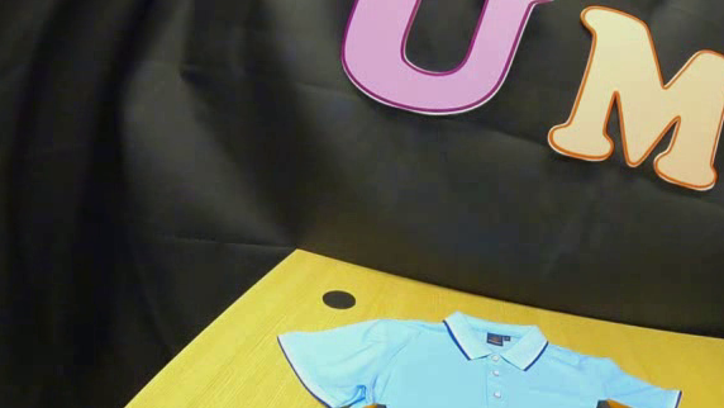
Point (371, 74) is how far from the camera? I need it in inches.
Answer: 24.7 in
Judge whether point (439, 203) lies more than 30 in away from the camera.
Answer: no
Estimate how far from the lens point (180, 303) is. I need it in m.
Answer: 0.792 m
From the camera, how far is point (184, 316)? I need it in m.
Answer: 0.797 m
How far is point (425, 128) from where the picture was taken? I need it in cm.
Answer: 62.9 cm
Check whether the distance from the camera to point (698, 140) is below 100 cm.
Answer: yes
